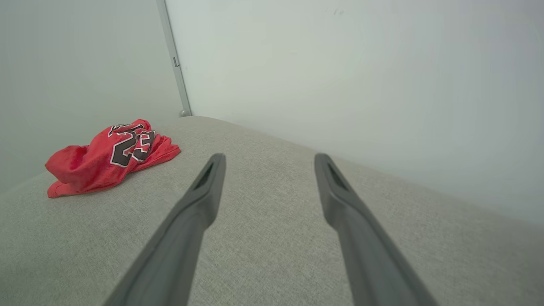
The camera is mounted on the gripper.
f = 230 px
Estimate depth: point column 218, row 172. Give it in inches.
3.7in.
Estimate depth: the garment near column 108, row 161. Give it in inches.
13.7in.
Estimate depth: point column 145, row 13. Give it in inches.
28.8in.
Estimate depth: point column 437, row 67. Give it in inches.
16.0in.
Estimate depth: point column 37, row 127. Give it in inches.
24.1in.
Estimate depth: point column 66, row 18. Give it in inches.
23.0in.
